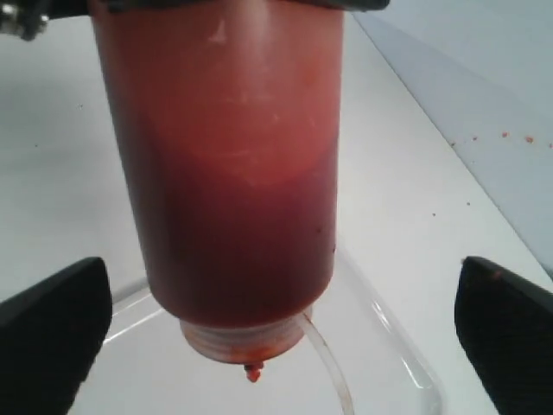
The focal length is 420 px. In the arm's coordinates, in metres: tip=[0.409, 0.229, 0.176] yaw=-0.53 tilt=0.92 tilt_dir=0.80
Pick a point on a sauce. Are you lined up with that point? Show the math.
Sauce: pixel (242, 258)
Where the gripper would land, going straight down: (178, 383)
Gap right in the image ≈ -0.018 m, after correcting for the viewing angle (in raw pixels, the point is right of the landing spot)
Gap up in the image ≈ 0.003 m
Image right, in the arm's axes = (cos(yaw), sin(yaw)) = (cos(-0.53), sin(-0.53)) = (0.863, -0.506)
Image up, in the arm's axes = (-sin(yaw), cos(yaw)) = (0.506, 0.863)
Move = gap right · image right + gap up · image up = -0.018 · (0.863, -0.506) + 0.003 · (0.506, 0.863) = (-0.014, 0.012) m
New position = tip + move = (0.409, 0.229) + (-0.014, 0.012) = (0.395, 0.241) m
Length of the move = √((-0.014)² + 0.012²) = 0.018 m
Lined up (within 0.02 m)? 0.018 < 0.02, so yes
